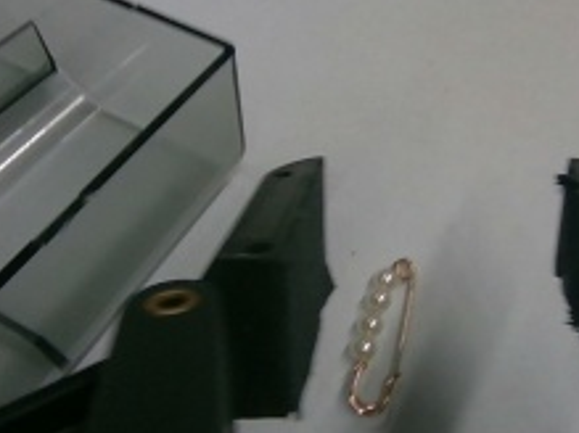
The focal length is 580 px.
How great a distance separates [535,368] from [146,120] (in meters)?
0.118

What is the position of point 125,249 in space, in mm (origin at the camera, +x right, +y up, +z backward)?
(-32, -6, -122)

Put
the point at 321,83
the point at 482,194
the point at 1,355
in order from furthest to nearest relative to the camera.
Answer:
the point at 321,83
the point at 482,194
the point at 1,355

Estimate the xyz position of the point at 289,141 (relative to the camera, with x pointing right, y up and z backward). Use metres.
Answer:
(0.000, 0.021, -0.162)

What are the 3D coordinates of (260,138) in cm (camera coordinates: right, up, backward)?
(-0.8, 2.2, -16.3)

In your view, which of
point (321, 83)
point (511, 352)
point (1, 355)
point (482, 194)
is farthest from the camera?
point (321, 83)

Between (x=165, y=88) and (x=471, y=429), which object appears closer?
(x=471, y=429)

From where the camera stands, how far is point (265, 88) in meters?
0.173

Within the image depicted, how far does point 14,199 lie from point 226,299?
0.097 metres

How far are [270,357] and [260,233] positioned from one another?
1.7 centimetres

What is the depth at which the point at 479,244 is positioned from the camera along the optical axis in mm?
143

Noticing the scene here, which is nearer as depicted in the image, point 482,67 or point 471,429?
point 471,429

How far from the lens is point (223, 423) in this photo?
5.6 cm

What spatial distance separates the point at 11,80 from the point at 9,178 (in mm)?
25

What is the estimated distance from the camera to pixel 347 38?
0.185 metres

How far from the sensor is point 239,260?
7.6 cm

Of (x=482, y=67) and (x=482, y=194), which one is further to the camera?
(x=482, y=67)

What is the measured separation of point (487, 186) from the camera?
0.153 meters

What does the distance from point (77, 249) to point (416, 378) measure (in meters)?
0.073

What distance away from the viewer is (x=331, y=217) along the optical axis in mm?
149

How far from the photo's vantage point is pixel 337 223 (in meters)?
0.148

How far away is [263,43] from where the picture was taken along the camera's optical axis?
0.184 m

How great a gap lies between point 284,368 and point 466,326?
6.7cm
